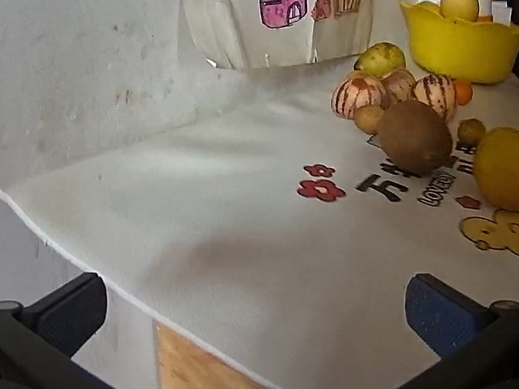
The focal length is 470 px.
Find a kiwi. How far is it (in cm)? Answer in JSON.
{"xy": [415, 137], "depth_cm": 32.4}
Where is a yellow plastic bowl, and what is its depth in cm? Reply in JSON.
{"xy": [474, 52], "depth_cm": 59.5}
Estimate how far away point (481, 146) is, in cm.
29.4
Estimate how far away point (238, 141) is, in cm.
36.3
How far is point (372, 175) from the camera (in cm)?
33.1
